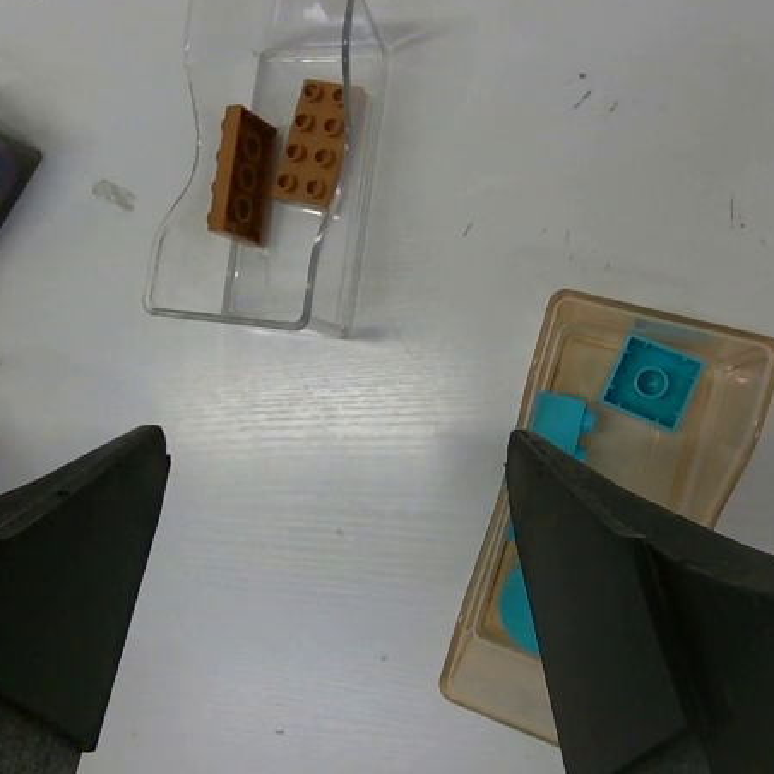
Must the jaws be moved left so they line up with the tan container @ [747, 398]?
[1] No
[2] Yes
1
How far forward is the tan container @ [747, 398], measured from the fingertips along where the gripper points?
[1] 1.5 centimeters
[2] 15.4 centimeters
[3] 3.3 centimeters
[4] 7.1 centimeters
4
